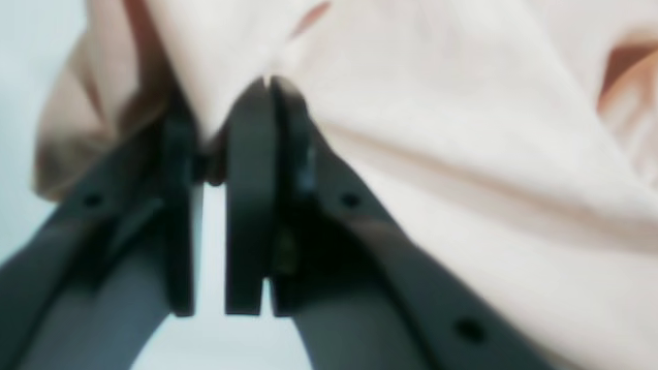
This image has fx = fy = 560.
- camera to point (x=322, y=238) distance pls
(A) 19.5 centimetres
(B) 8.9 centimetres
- (B) 8.9 centimetres
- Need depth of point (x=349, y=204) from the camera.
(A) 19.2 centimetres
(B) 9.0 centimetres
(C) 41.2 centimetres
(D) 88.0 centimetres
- (B) 9.0 centimetres
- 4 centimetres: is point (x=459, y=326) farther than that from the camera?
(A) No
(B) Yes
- (B) Yes
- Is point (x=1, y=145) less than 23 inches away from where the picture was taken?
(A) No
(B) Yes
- (B) Yes
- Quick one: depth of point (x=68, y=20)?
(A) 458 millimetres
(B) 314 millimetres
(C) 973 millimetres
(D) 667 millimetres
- (B) 314 millimetres
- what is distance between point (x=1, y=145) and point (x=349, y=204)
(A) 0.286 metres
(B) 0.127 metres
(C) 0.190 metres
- (A) 0.286 metres
